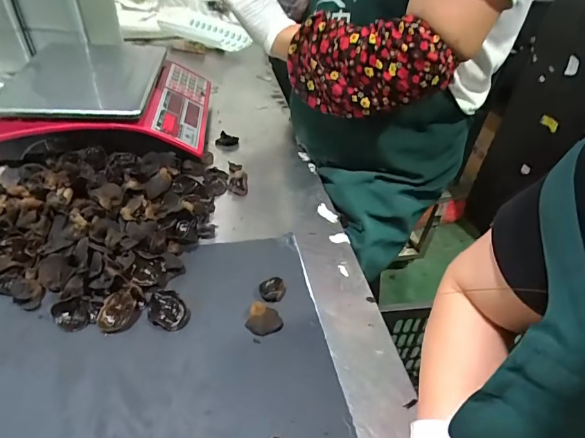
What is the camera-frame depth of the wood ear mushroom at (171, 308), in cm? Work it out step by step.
Opposite edges: (147, 313), (190, 313)
Physical size parallel to the image plane ~ 5.0 cm
Size in pixels = 190 - 147 = 43 px
Focal length ~ 410 px
Depth = focal length * physical size / size in pixels = 410 * 5.0 / 43 = 47.7 cm
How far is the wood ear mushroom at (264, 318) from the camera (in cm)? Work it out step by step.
Opposite edges: (245, 323), (283, 323)
Physical size parallel to the image plane ~ 4.4 cm
Size in pixels = 283 - 245 = 38 px
Depth = focal length * physical size / size in pixels = 410 * 4.4 / 38 = 47.5 cm
